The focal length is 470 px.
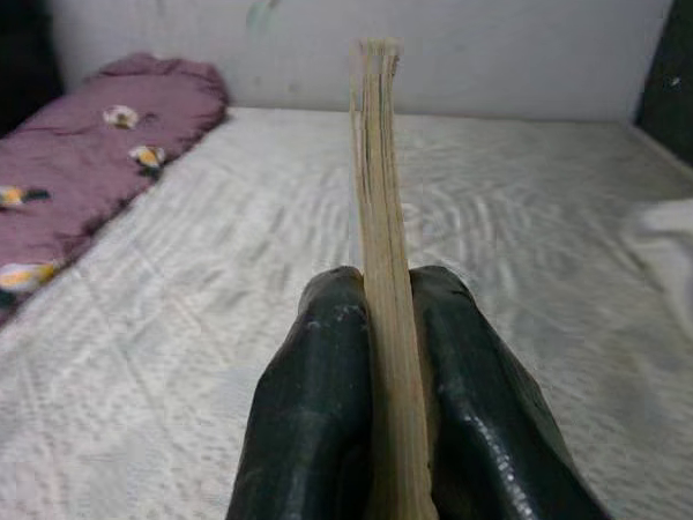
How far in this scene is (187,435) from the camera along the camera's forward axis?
0.50m

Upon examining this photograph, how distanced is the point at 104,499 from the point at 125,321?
0.26 metres

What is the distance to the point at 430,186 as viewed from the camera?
3.298 feet

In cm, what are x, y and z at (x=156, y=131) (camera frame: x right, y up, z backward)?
(-49.1, 33.3, -121.5)

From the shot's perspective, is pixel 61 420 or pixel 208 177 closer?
pixel 61 420

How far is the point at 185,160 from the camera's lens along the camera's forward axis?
1.13 meters

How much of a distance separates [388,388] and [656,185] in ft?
3.81

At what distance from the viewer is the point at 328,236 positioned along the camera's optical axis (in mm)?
831

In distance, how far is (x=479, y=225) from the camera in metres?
0.87

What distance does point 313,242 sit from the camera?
0.82 metres

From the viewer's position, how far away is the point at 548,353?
59.5 centimetres

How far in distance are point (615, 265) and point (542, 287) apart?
15.5cm

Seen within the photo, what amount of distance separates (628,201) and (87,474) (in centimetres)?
101.1

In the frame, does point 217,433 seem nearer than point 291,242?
Yes

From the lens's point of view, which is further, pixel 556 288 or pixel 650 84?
pixel 650 84

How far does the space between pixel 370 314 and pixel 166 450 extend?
19.16 inches

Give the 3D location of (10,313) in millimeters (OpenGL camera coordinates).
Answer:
(-474, -76, -666)

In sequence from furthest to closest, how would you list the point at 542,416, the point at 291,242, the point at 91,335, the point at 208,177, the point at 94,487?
1. the point at 208,177
2. the point at 291,242
3. the point at 91,335
4. the point at 94,487
5. the point at 542,416

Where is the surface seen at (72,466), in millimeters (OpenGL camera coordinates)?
(-276, -208, -475)

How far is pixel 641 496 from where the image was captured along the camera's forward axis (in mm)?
437

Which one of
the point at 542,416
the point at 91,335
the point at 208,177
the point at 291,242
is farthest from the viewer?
the point at 208,177

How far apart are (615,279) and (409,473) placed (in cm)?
78.2

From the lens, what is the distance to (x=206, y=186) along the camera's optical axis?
1.00m
